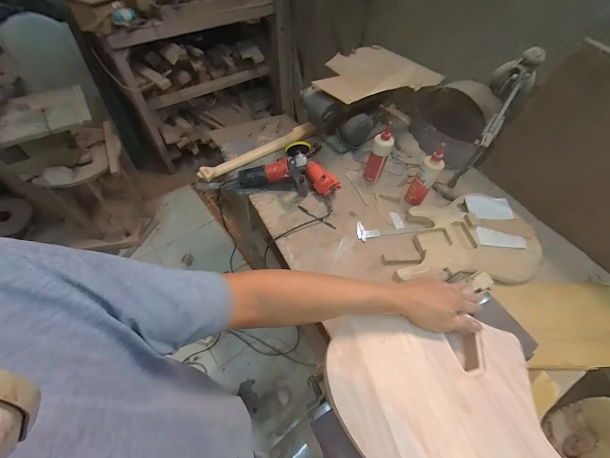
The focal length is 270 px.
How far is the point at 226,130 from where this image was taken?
169.3 centimetres

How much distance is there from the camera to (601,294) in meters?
0.801

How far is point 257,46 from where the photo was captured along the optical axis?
1657 mm

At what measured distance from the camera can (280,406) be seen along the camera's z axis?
3.873 feet

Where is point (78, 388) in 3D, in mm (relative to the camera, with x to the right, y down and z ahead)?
(-143, 100, 173)

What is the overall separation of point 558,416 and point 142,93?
192.6 centimetres

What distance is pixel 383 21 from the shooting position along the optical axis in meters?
1.338

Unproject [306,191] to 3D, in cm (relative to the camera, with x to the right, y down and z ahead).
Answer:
(0.6, -13.4, 98.0)

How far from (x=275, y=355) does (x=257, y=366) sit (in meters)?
0.098

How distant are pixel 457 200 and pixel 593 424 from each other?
0.646 m

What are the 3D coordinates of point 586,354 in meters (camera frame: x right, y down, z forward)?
(0.727, 0.324, 0.707)

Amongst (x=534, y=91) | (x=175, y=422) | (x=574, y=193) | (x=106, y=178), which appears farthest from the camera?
(x=106, y=178)

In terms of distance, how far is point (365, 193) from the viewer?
3.337 ft

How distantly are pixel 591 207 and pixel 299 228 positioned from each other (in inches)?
39.34

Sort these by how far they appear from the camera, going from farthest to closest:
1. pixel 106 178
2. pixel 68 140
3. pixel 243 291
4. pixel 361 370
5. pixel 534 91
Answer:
pixel 106 178 > pixel 68 140 > pixel 534 91 > pixel 361 370 > pixel 243 291

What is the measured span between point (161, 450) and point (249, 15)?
1755 millimetres

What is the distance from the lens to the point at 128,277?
23.9 centimetres

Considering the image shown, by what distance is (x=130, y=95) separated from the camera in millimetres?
1351

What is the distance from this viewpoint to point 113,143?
4.251 feet

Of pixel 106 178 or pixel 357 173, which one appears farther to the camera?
pixel 106 178

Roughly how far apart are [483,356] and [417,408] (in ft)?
0.447

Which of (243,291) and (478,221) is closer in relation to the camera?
(243,291)
